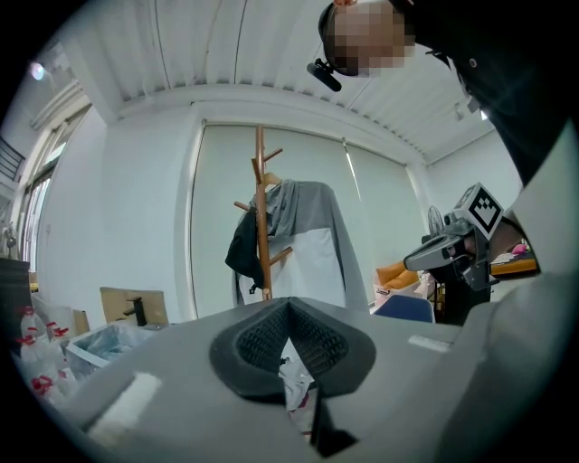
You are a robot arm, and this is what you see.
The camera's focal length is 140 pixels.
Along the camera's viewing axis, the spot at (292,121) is 4.4 feet out.
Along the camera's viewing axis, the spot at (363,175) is 5.4 feet out.
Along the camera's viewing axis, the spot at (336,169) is 4.9 feet out.
